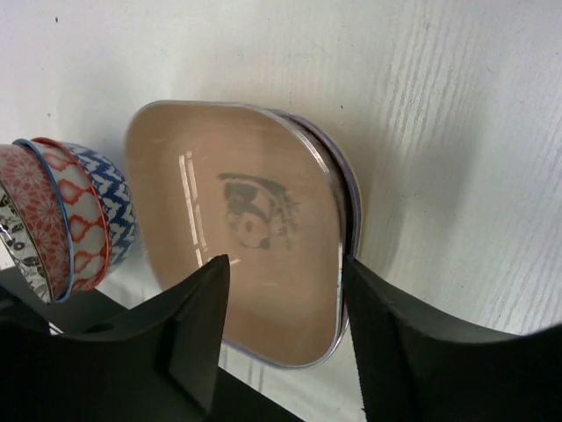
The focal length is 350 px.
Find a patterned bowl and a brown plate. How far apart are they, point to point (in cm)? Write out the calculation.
Patterned bowl: pixel (24, 178), depth ≈ 20.2 cm
Brown plate: pixel (226, 179), depth ≈ 21.2 cm
Offset in the image plane ≈ 11.9 cm
Depth offset = 21.2 − 20.2 = 1.0 cm
Straight-line distance = √(offset in the image plane² + depth offset²) = √(11.9² + 1.0²) = 11.9 cm
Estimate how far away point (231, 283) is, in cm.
23.0
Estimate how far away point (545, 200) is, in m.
0.15
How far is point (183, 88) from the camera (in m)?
0.23
